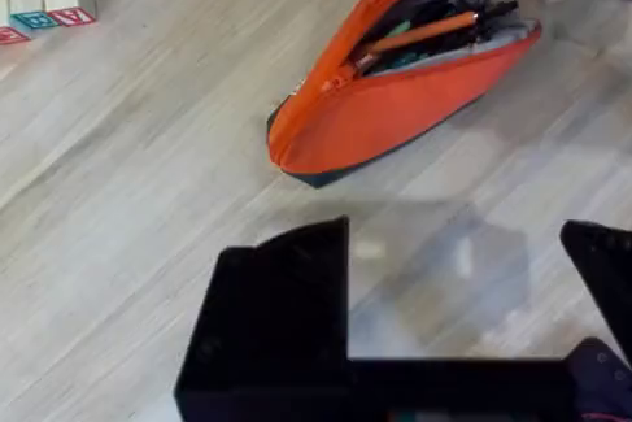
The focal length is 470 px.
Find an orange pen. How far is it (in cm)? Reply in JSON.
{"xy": [425, 30], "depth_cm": 37.7}
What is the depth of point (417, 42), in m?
0.382
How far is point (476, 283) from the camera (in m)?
0.404
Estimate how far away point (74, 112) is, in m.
0.426
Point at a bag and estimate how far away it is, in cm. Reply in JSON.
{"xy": [391, 91], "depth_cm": 34.0}
